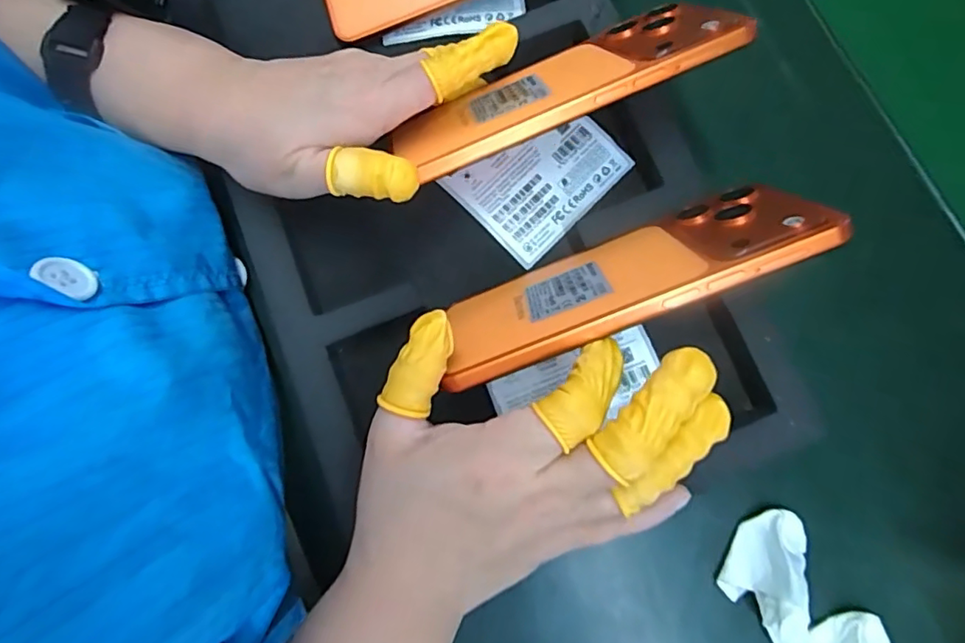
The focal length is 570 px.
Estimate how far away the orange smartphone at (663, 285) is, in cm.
23.9
